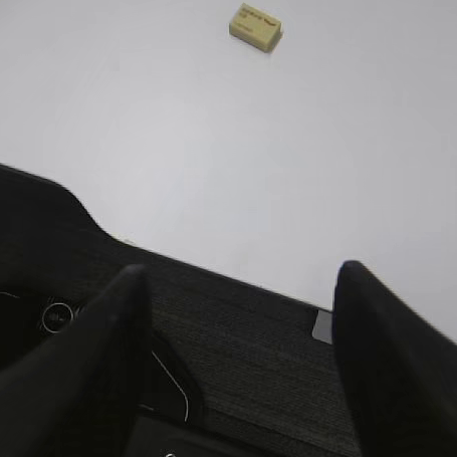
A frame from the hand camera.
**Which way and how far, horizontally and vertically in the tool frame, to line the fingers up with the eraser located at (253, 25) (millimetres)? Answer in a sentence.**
To center the eraser located at (253, 25) on the tool axis, the gripper moves 11 millimetres to the right and 39 millimetres up.

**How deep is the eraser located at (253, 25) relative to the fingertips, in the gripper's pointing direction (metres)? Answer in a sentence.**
Along where the gripper points, the separation between its tips and the eraser located at (253, 25) is 0.267 metres.

